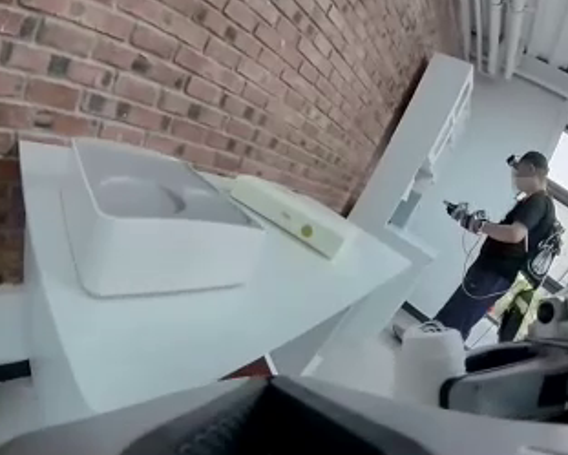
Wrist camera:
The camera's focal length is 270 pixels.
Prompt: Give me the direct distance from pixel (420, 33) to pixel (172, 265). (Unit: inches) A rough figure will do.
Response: About 76 in

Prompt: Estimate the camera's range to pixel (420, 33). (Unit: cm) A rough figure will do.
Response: About 141 cm

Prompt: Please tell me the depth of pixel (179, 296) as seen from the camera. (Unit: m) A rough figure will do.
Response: About 0.28 m

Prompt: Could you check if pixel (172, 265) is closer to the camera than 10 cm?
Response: No

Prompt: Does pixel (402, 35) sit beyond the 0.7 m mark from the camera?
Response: Yes

